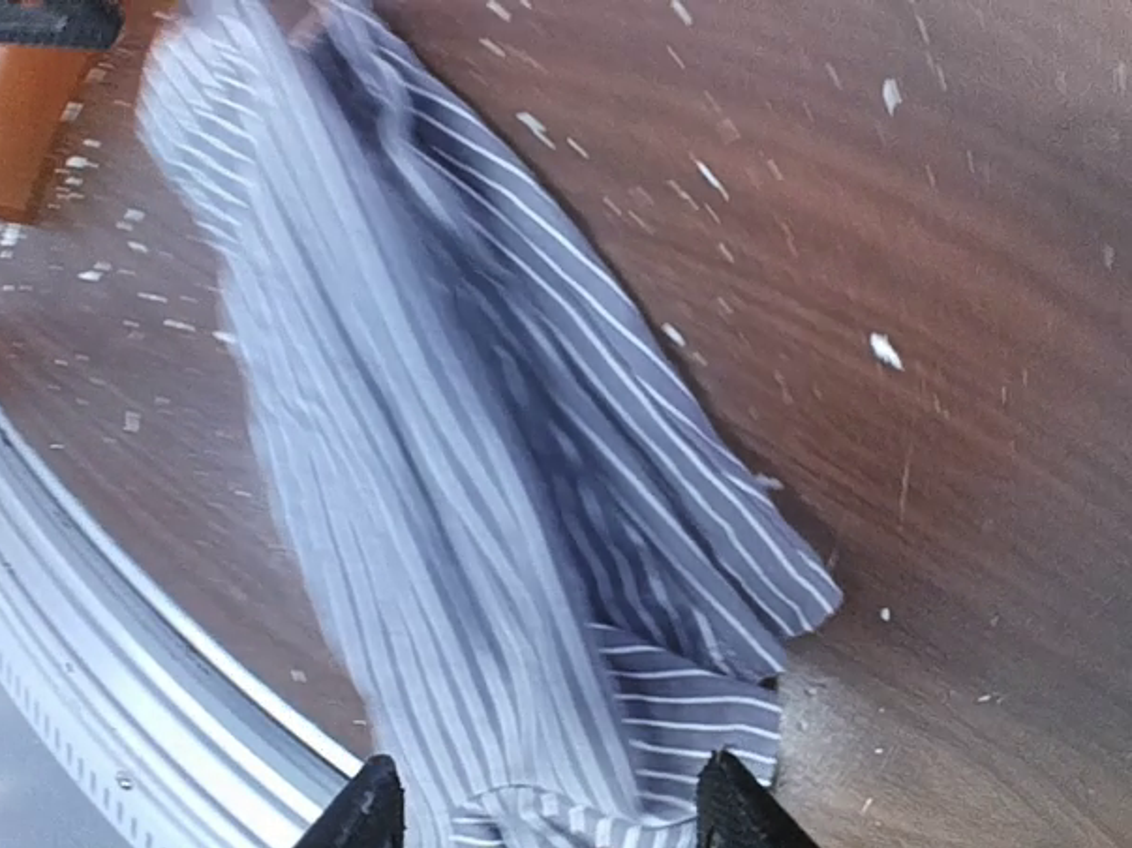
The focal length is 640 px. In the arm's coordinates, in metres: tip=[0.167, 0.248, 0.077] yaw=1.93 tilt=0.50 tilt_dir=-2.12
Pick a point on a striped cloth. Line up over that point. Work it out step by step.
Striped cloth: pixel (558, 586)
Spot straight below the gripper: (619, 677)
Offset right in the image ~ -0.013 m
Offset up in the image ~ 0.022 m
Image right, in the arm's axes = (cos(yaw), sin(yaw)) = (cos(1.93), sin(1.93)) = (-0.352, 0.936)
Image up, in the arm's axes = (-sin(yaw), cos(yaw)) = (-0.936, -0.352)
Move = offset right * image right + offset up * image up = -0.013 * (-0.352, 0.936) + 0.022 * (-0.936, -0.352) = (-0.016, -0.020) m
New position = tip + move = (0.167, 0.248) + (-0.016, -0.020) = (0.151, 0.228) m
Distance to move = sqrt((-0.016)**2 + (-0.020)**2) = 0.026 m
Already lined up (within 0.02 m)? 0.026 >= 0.02, so no
